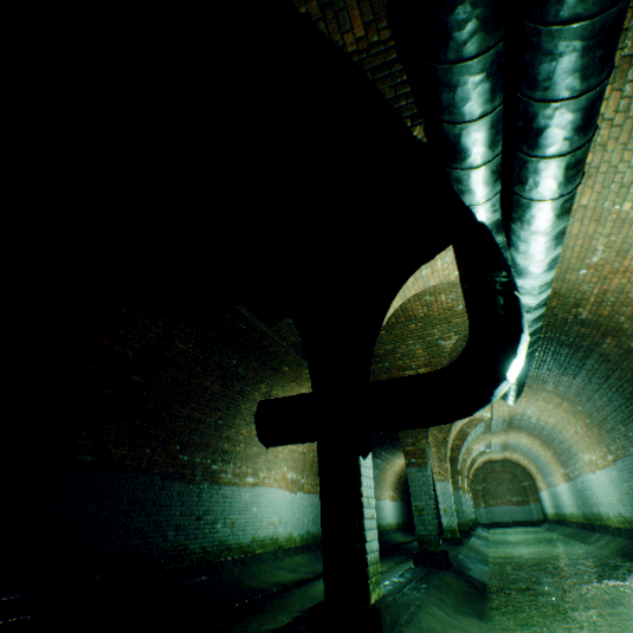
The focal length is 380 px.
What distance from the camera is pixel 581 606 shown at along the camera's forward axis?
5243 millimetres

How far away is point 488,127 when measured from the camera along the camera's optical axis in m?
3.17

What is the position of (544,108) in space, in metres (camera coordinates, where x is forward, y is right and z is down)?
(2.69, 1.66, -1.50)

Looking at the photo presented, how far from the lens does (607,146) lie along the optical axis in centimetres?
392

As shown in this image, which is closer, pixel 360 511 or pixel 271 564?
pixel 360 511

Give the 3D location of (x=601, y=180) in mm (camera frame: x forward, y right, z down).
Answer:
(4299, 3358, -1588)

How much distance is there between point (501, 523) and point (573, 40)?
32217mm

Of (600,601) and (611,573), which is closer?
(600,601)

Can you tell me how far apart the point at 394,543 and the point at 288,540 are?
982cm

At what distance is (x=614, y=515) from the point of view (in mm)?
10597

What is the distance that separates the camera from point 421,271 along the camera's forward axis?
17.0 feet

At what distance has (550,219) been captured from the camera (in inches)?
142

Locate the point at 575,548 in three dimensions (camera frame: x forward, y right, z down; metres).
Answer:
(11.21, 8.25, 7.39)

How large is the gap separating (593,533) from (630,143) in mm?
14331

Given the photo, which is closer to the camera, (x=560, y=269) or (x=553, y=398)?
(x=560, y=269)

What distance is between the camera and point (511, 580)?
22.5ft

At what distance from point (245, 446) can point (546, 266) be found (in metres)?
8.66

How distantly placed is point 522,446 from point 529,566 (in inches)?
503

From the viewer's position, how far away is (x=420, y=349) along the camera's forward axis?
7937mm

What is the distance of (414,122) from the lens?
11.7 feet

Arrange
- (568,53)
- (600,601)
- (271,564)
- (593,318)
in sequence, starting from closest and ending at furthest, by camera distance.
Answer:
(568,53)
(600,601)
(593,318)
(271,564)

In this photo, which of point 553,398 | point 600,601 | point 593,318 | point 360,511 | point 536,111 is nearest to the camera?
point 536,111

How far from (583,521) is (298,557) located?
11.9 meters
